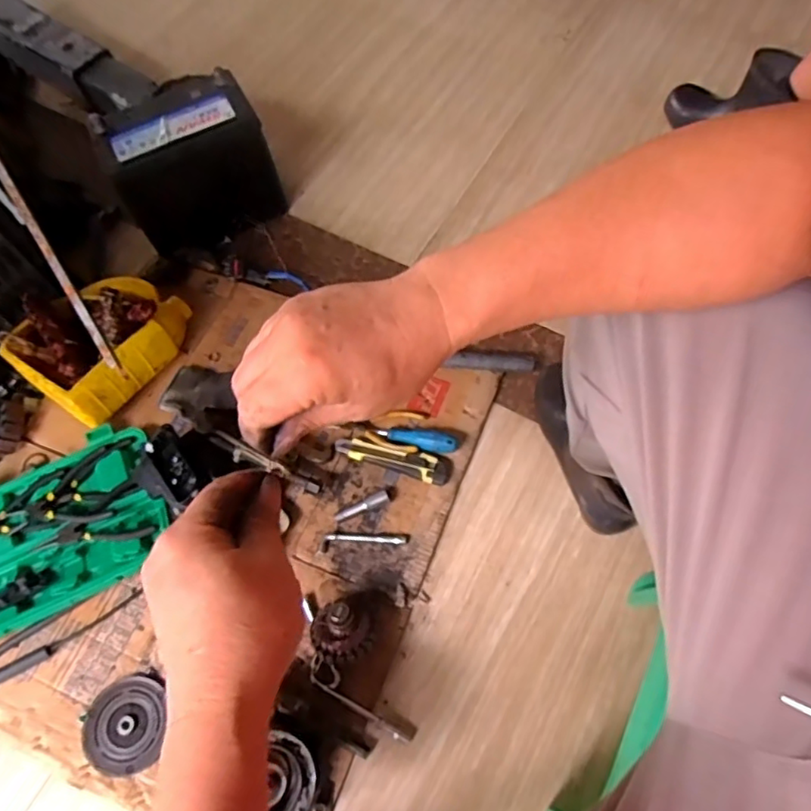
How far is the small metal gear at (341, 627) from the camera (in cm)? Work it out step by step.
Opposite edges: (309, 631), (372, 631)
Actual size ≈ 7.5 cm
Apparent size = 372 − 309 = 63 px
Focal length ≈ 600 px
Distance from the camera = focal length × actual size ÷ apparent size = 600 × 7.5 ÷ 63 = 71.4 cm
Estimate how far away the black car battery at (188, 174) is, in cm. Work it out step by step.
Opposite edges: (162, 84), (233, 236)
Actual size ≈ 27.0 cm
Apparent size = √((233 − 162)² + (236 − 84)²) = 168 px
Distance from the camera = focal length × actual size ÷ apparent size = 600 × 27.0 ÷ 168 = 96.4 cm
